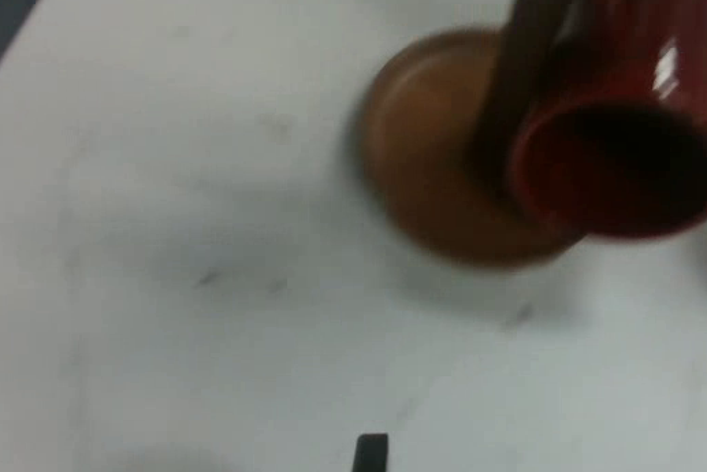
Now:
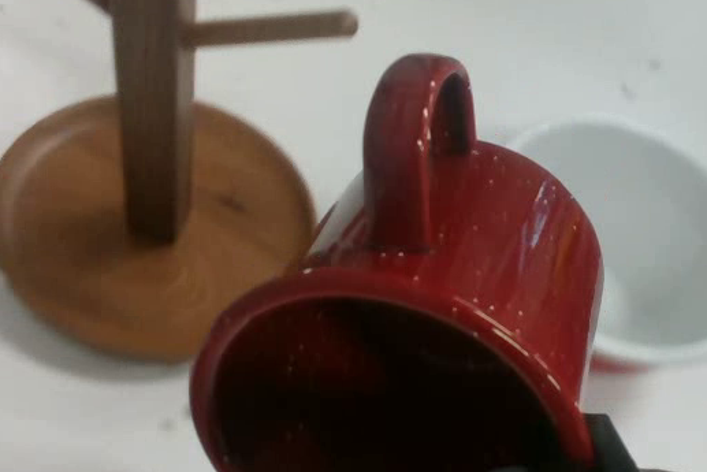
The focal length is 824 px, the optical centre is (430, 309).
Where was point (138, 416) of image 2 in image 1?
[486, 314]
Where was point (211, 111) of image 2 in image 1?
hidden
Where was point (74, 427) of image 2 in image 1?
[439, 323]
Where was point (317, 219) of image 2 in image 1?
hidden
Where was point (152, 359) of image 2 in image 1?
[493, 266]
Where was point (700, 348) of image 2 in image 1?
out of view
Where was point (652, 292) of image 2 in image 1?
out of view
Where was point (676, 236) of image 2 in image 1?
out of view
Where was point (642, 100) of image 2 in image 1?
out of view
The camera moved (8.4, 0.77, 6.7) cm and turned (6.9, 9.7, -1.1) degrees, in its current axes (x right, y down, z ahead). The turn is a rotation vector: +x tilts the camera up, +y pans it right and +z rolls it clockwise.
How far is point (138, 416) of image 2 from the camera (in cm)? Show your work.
Same point in image 1: (486, 314)
Lens distortion: small
With the camera's turn undone = (486, 314) rotated by (-6.9, -9.7, 1.1) degrees = (345, 414)
Parallax in x = 345 - 138 = 207 px
Pixels from centre = 345 - 430 = -85 px
Depth = (focal length · move right - pixels from centre · move ahead) / parallax = (824 · 8.4 - (-85) · 6.7) / 207 = (6921.6 - (-569.5)) / 207 = 7491.1 / 207 = 36.2 cm
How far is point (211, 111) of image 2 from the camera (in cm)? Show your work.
Same point in image 1: hidden, so can't triangulate
Depth ≈ 44.7 cm
